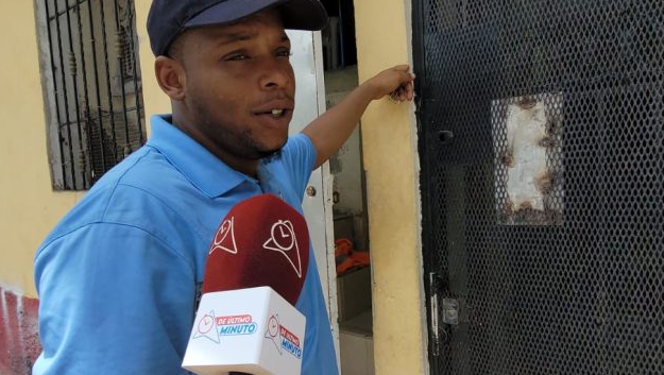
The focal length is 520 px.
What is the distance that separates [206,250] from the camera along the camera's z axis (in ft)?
3.41

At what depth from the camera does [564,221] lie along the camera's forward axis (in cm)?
150

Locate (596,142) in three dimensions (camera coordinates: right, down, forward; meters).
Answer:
(0.71, -0.12, 1.41)

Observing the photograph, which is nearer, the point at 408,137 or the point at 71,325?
the point at 71,325

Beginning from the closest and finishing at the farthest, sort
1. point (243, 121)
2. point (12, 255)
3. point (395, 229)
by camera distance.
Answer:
point (243, 121)
point (395, 229)
point (12, 255)

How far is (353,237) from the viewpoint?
4.39 metres

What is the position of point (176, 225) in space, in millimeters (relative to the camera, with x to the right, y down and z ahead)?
(-303, 75, 1019)

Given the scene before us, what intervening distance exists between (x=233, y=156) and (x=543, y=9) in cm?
95

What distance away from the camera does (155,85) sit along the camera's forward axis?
8.88ft

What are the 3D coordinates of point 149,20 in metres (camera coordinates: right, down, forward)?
(-0.46, -0.41, 1.30)

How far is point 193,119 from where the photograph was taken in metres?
1.28

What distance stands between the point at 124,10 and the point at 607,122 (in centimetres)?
305

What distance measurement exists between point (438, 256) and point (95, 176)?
2.74m

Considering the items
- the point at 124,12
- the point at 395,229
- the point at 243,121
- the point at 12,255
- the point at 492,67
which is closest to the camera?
the point at 243,121

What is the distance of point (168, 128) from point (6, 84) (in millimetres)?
3632

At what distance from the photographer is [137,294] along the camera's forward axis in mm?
905

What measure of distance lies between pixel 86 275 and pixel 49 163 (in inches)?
127

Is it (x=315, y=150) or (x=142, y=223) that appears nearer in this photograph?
(x=142, y=223)

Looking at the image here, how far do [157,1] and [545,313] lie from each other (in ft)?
4.46

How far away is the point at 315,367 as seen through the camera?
4.23 ft

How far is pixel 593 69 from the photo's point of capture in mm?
1398

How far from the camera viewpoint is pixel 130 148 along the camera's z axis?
3.27 m

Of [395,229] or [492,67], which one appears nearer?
[492,67]
